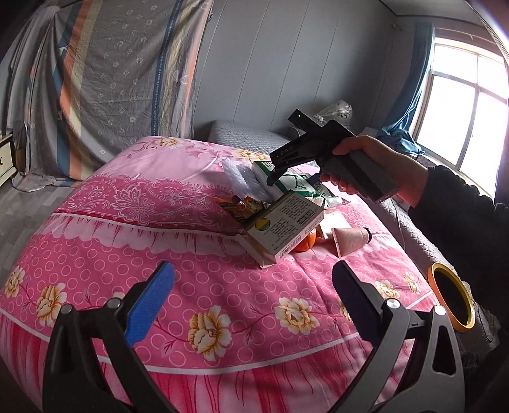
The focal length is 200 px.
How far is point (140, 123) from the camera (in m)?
1.118
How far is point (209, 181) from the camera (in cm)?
38.1
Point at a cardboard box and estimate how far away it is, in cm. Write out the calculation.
Location: (287, 222)
Opposite edges: (250, 255), (310, 200)
Size in pixels = √((310 - 250)² + (255 - 200)²) = 81 px
Actual size ≈ 11.1 cm
Depth = focal length · actual size / size in pixels = 200 · 11.1 / 81 = 27.4 cm
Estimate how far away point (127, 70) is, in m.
0.871
